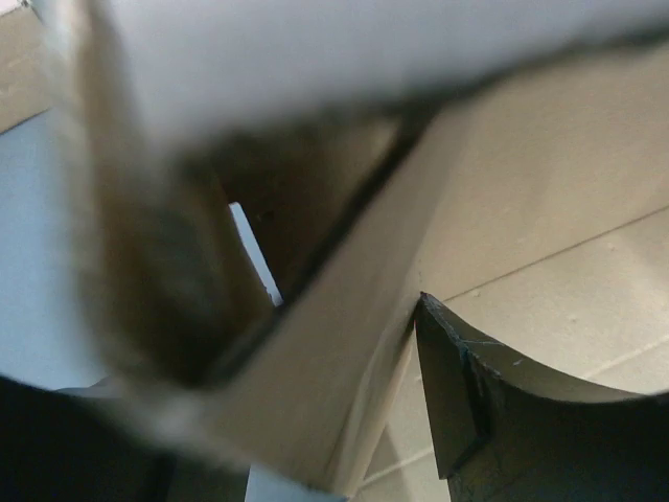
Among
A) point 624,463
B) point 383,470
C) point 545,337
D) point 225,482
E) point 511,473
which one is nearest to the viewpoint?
point 624,463

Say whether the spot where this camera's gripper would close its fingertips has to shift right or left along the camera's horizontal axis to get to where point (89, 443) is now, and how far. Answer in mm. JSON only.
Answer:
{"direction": "left", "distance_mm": 30}

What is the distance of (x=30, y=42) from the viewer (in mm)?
267

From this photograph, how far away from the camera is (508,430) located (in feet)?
0.20

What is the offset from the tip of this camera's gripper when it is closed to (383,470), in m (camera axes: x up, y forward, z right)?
(-0.073, 0.022, 0.017)

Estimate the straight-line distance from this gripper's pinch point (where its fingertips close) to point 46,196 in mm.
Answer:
225

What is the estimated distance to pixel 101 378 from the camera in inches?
7.83

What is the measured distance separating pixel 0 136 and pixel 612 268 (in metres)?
0.40

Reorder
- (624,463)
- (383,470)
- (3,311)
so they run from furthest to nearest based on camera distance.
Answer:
(3,311) → (383,470) → (624,463)

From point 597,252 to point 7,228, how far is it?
13.41 inches

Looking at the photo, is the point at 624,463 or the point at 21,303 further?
the point at 21,303

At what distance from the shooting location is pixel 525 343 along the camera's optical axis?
0.631 ft

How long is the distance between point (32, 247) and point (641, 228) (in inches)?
13.54

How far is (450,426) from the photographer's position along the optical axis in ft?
0.31

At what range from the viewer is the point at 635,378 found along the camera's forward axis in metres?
0.18

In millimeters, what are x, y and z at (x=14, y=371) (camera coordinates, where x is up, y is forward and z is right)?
(-60, 203, -164)

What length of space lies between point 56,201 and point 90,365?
117 millimetres

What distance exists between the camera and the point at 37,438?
1.57 inches

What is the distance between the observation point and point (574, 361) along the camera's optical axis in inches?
7.38

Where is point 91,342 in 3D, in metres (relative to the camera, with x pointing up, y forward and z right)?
(-0.047, 0.209, -0.128)

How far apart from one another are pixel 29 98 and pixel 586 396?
1.204 feet

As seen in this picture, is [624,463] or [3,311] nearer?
[624,463]

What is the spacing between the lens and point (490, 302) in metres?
0.20

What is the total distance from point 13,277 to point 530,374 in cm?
27.0

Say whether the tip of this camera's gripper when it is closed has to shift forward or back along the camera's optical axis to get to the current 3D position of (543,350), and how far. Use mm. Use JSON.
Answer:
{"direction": "forward", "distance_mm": 41}

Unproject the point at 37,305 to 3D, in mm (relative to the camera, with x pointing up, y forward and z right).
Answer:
(-30, 220, -165)
